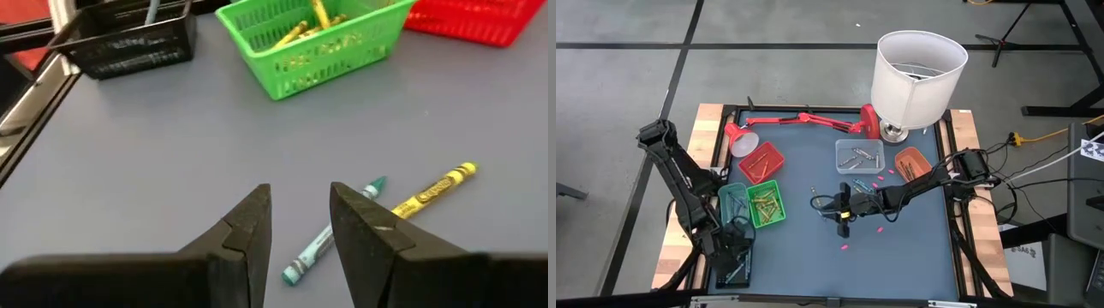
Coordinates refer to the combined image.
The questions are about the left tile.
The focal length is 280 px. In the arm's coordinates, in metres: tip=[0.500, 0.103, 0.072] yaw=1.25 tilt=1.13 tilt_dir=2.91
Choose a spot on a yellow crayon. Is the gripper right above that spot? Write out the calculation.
Yellow crayon: pixel (433, 193)
Where the gripper would land: (314, 266)
Gap right in the image ≈ 0.076 m
Gap up in the image ≈ 0.038 m
Image right, in the arm's axes = (cos(yaw), sin(yaw)) = (cos(1.25), sin(1.25)) = (0.315, 0.949)
Image up, in the arm's axes = (-sin(yaw), cos(yaw)) = (-0.949, 0.315)
Move = gap right * image right + gap up * image up = 0.076 * (0.315, 0.949) + 0.038 * (-0.949, 0.315) = (-0.012, 0.084) m
Target = tip + move = (0.500, 0.103) + (-0.012, 0.084) = (0.488, 0.187) m
Length of the move = sqrt((-0.012)^2 + 0.084^2) = 0.085 m
Lined up (within 0.02 m)? 0.085 >= 0.02, so no
